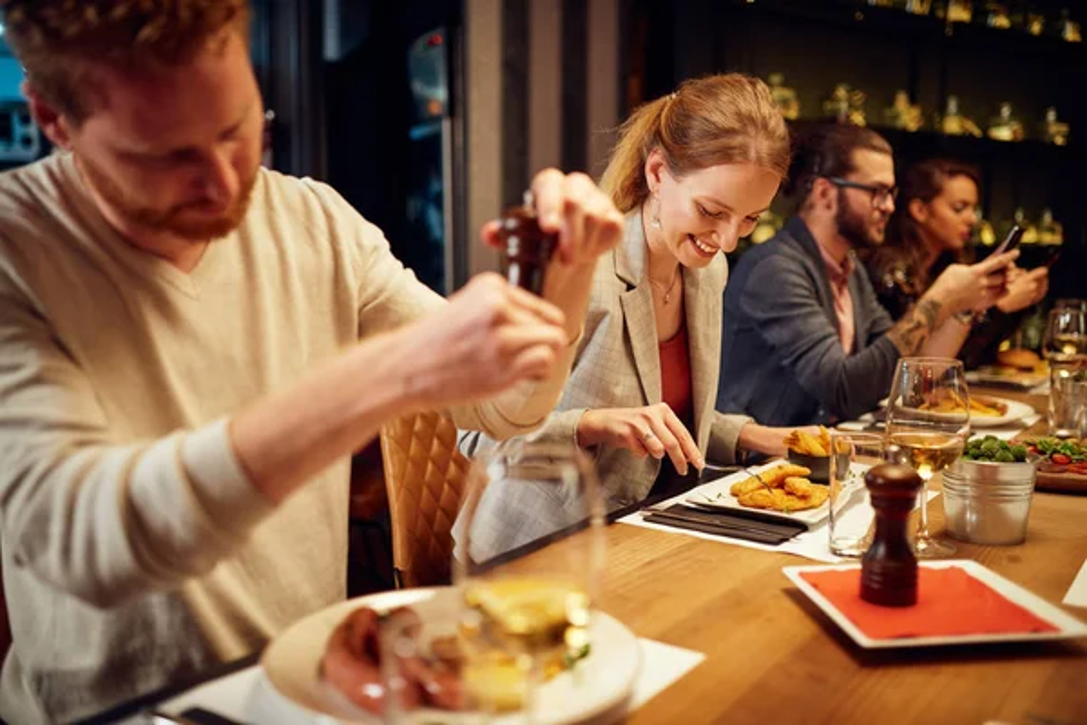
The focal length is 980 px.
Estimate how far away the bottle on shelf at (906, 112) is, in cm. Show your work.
Edge pixels: (903, 88), (903, 129)
True size ≈ 19.8 cm
Size in the image = 129 - 88 = 41 px
Depth = focal length * true size / size in the image = 980 * 19.8 / 41 = 473.3 cm
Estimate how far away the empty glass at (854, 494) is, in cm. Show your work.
Edge pixels: (857, 432), (850, 558)
True size ≈ 18.7 cm
Size in the image = sqrt((857 - 850)^2 + (558 - 432)^2) = 126 px
Depth = focal length * true size / size in the image = 980 * 18.7 / 126 = 145.4 cm
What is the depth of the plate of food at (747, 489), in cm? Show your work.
Edge pixels: (692, 489), (827, 514)
True size ≈ 22.2 cm
Size in the image = sqrt((827 - 692)^2 + (514 - 489)^2) = 137 px
Depth = focal length * true size / size in the image = 980 * 22.2 / 137 = 158.8 cm
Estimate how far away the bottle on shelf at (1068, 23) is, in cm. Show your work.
Edge pixels: (1067, 9), (1072, 42)
True size ≈ 18.6 cm
Size in the image = sqrt((1072 - 1067)^2 + (42 - 9)^2) = 33 px
Depth = focal length * true size / size in the image = 980 * 18.6 / 33 = 552.4 cm
